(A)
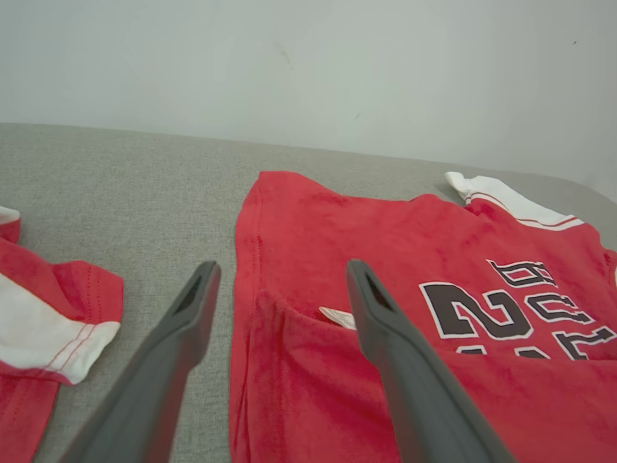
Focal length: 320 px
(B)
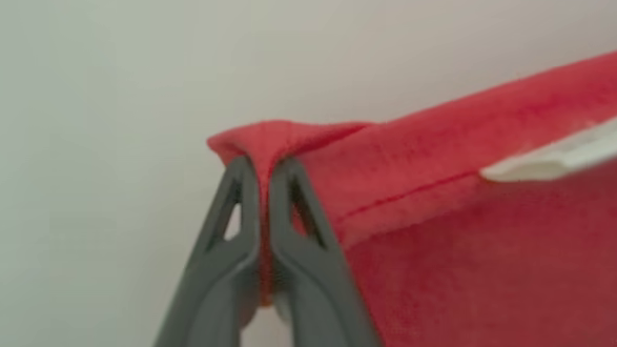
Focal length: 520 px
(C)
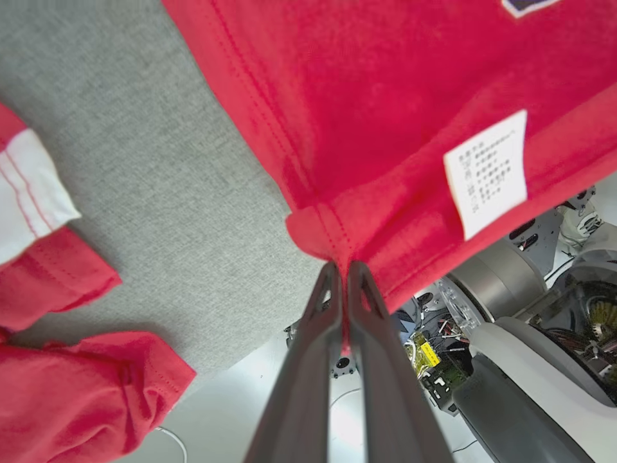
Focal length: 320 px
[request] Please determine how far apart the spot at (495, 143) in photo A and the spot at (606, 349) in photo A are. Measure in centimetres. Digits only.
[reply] 59.5
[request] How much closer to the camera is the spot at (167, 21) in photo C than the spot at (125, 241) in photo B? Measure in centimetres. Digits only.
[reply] 10.7
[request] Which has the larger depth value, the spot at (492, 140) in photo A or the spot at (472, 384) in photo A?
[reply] spot at (492, 140) in photo A
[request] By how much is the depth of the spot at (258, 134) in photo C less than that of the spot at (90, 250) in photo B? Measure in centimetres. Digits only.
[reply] 8.6
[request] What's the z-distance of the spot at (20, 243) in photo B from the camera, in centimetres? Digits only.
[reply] 20.3
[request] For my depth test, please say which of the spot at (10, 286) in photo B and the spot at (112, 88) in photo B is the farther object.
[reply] spot at (10, 286) in photo B
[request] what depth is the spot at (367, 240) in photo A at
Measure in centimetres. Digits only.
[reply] 26.2
